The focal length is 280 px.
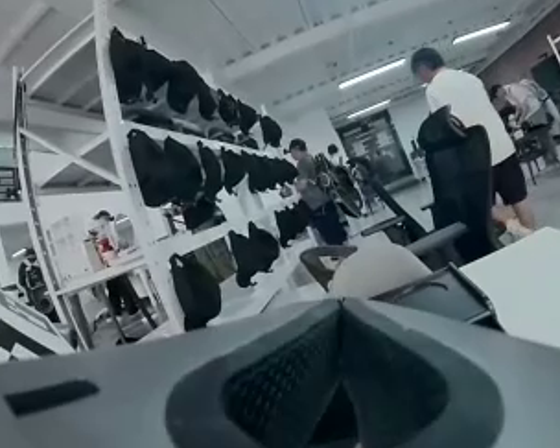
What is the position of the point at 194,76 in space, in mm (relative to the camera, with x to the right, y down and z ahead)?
(-415, -648, 1160)

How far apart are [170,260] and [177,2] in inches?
86.44

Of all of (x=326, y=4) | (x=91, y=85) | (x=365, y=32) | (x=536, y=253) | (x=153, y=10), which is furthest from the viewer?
(x=365, y=32)

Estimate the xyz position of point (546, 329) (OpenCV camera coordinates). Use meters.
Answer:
(0.308, 0.148, 0.242)

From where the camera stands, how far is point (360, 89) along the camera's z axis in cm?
398.5

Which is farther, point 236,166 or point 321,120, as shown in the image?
point 321,120

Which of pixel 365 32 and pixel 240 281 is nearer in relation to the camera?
pixel 240 281

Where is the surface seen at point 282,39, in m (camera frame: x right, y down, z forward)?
(-0.047, -2.172, 2.880)

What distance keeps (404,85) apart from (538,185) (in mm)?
2599

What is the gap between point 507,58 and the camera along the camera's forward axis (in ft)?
10.735

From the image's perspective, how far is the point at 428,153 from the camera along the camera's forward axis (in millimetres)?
1202

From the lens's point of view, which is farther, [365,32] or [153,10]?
[365,32]

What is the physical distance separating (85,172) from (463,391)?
1379 mm

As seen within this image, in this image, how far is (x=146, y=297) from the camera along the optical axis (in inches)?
165.28

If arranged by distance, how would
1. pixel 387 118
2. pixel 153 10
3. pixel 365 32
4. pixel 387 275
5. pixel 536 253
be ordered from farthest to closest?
pixel 387 118 > pixel 365 32 > pixel 153 10 > pixel 387 275 > pixel 536 253

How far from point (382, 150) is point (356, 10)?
2272mm

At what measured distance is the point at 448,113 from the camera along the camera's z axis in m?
0.878

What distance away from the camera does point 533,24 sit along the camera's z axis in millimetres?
2646

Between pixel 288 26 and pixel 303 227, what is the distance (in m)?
2.270

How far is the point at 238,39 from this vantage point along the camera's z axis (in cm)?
266.3

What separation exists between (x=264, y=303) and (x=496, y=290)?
105.6 cm

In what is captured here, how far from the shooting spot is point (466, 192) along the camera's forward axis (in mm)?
935

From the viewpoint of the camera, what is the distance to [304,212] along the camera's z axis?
2.366 m
